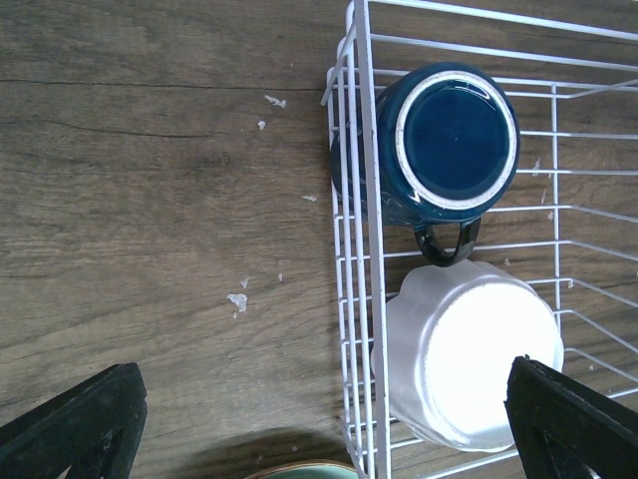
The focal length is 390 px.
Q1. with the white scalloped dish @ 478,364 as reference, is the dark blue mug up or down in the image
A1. up

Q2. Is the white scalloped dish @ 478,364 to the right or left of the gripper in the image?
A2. right

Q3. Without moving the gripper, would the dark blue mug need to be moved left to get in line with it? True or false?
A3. true

